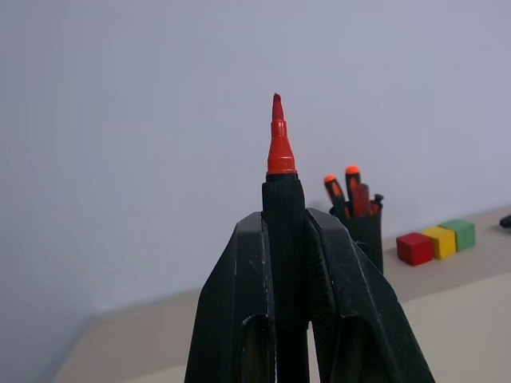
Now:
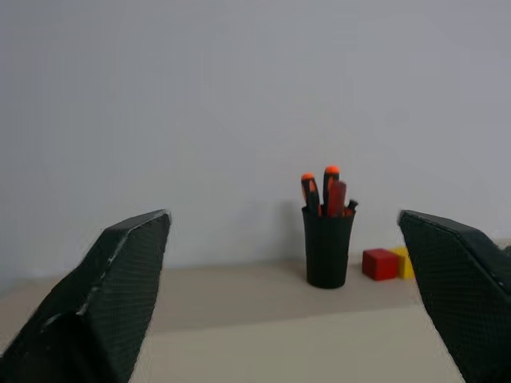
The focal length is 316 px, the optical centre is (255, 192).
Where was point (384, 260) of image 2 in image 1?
[418, 245]
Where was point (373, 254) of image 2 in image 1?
[406, 241]
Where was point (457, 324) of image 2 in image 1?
on the gripper
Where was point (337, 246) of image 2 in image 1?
[370, 241]
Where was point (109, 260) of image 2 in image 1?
on the gripper
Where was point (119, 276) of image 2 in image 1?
on the gripper
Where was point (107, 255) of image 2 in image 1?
on the gripper
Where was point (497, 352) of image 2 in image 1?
on the gripper
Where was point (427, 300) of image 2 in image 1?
on the gripper
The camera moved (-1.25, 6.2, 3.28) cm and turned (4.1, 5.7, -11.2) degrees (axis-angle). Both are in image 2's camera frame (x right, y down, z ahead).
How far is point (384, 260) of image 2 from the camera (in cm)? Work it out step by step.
Match in image 1: (418, 245)
Lens distortion: small
Corrected for the turn = (418, 245) rotated by (-4.1, -5.7, 11.2) degrees = (368, 293)
Parallax in y = 293 − 260 = 33 px
Pixels from centre = 293 − 192 = 101 px
Depth = (focal length × move down − pixels from centre × move ahead) ÷ parallax = (316 × 6.2 − 101 × 3.28) ÷ 33 = (1959.2 − 331.28) ÷ 33 = 1627.92 ÷ 33 = 49.3 cm
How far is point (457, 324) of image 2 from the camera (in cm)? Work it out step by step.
Match in image 1: it moves with the camera, so can't triangulate
Estimated depth ≈ 7.3 cm
